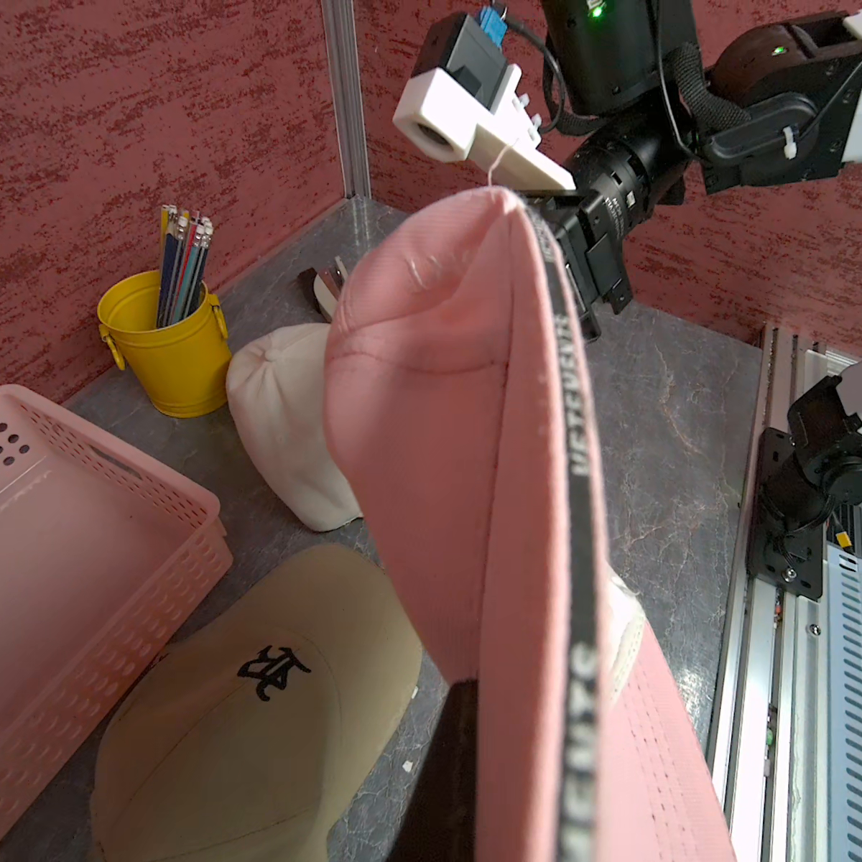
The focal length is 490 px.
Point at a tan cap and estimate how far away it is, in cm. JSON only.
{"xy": [246, 738], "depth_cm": 30.0}
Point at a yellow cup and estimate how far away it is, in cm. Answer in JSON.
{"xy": [179, 357], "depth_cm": 48.2}
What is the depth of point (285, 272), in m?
0.702
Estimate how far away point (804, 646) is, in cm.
45.2
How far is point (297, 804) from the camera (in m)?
0.299
